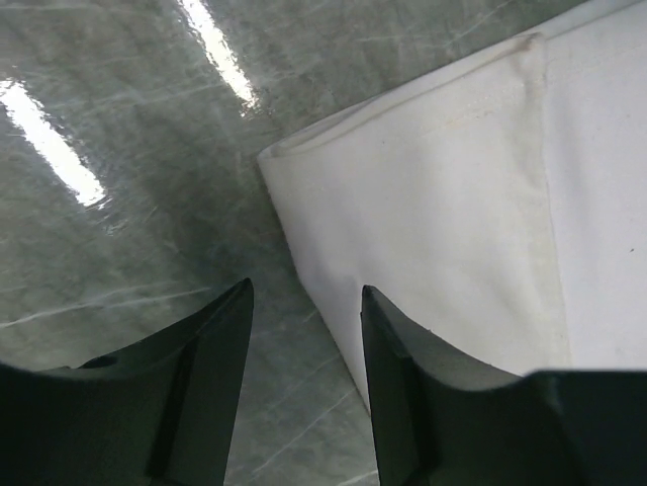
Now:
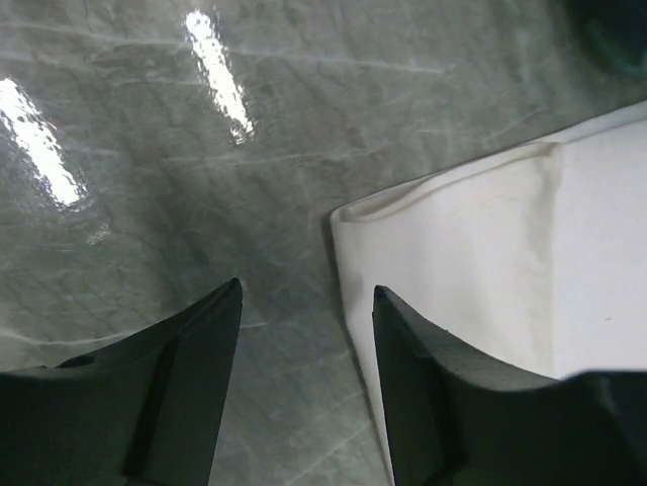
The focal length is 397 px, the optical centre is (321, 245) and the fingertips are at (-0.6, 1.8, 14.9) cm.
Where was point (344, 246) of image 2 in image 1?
[276, 188]
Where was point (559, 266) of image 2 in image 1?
[560, 191]
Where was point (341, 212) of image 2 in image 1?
[271, 149]
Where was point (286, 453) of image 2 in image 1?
[262, 428]
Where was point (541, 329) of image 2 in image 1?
[545, 268]
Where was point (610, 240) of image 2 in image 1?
[624, 154]
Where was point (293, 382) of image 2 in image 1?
[256, 351]
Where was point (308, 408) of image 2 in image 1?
[278, 378]
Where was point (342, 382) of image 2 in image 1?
[313, 347]
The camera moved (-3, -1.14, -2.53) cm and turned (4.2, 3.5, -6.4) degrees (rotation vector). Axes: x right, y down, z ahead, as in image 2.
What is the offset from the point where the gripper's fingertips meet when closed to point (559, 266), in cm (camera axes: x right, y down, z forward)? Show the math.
Same point in image 1: (560, 191)
Lens distortion: small
Without the rotation = (560, 191) rotated by (-4.2, -3.5, 6.4) degrees = (530, 246)
Parallax in x = 530 - 559 = -29 px
Pixels from centre = 530 - 321 = 209 px
Depth = (focal length * move right - pixels from centre * move ahead) / parallax = (397 * (-3) - 209 * (-2.53)) / (-29) = (-1191 - (-528.77)) / (-29) = -662.23 / (-29) = 22.8 cm
Right of the camera = (x - centre x) * depth / focal length = (559 - 321) * 22.8 / 397 = 13.7 cm
Down from the camera = (y - centre y) * depth / focal length = (266 - 245) * 22.8 / 397 = 1.2 cm
From the fingertips = (right, down, depth) - fingertips = (13.7, 1.2, 22.8) - (-0.6, 1.8, 14.9) = (14.3, -0.6, 7.9) cm
Would closing now pinch that exact spot? no
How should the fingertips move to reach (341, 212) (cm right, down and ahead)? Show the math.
Same point in image 1: (271, 149)
Lens distortion: small
Without the rotation = (271, 149) rotated by (-4.2, -3.5, 6.4) degrees = (257, 172)
Parallax in x = 257 - 341 = -84 px
Pixels from centre = 257 - 321 = -64 px
Depth = (focal length * move right - pixels from centre * move ahead) / parallax = (397 * (-3) - (-64) * (-2.53)) / (-84) = (-1191 - 161.92) / (-84) = -1352.92 / (-84) = 16.1 cm
Right of the camera = (x - centre x) * depth / focal length = (341 - 321) * 16.1 / 397 = 0.8 cm
Down from the camera = (y - centre y) * depth / focal length = (212 - 245) * 16.1 / 397 = -1.3 cm
From the fingertips = (right, down, depth) - fingertips = (0.8, -1.3, 16.1) - (-0.6, 1.8, 14.9) = (1.4, -3.1, 1.2) cm
Would closing now pinch that exact spot? no
